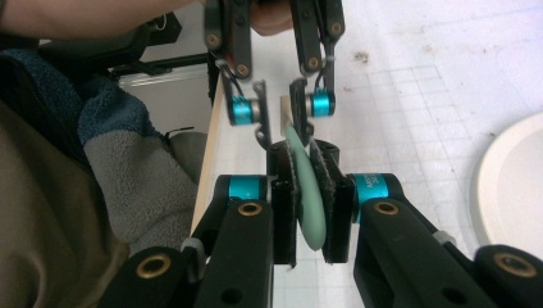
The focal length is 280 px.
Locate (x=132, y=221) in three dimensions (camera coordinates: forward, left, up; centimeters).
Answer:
(26.9, 13.6, -6.6)

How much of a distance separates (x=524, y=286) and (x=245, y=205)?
5.6 centimetres

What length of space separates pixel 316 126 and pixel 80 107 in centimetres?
28.8

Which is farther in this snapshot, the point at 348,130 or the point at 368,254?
the point at 348,130

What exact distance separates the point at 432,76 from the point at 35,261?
1.398 feet

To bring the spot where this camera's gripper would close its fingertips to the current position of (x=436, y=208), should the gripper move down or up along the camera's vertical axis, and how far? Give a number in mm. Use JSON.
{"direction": "down", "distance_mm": 36}

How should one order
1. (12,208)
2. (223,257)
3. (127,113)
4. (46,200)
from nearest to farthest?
1. (223,257)
2. (12,208)
3. (46,200)
4. (127,113)

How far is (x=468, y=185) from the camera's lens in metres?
0.22

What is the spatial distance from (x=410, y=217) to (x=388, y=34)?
0.34 m

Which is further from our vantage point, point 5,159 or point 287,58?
point 287,58

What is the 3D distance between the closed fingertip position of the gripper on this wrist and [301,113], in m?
0.06

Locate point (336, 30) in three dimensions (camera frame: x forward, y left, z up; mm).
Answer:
(157, -36, 69)

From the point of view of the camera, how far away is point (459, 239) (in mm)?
199

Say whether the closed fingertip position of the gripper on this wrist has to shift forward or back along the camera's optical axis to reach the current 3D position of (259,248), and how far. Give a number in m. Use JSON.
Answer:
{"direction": "back", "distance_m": 0.056}

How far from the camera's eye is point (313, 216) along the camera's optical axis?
8.1 centimetres

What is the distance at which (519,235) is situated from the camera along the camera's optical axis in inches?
7.24

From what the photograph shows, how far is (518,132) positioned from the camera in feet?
0.73

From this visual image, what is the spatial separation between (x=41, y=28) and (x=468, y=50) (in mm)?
467

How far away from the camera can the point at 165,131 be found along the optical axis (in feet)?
4.16

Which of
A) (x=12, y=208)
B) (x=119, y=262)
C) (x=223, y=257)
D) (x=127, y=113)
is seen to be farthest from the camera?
(x=127, y=113)

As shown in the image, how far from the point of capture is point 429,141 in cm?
24.8

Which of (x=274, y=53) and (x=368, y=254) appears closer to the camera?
(x=368, y=254)

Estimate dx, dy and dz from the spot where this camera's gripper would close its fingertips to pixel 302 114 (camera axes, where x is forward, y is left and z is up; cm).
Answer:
(4.8, -0.9, 2.8)

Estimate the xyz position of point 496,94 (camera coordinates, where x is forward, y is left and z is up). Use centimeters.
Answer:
(26.2, -21.3, 5.6)

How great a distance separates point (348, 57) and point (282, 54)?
8.5 cm

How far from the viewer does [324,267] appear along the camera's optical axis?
207mm

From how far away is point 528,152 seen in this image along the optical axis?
21.5 cm
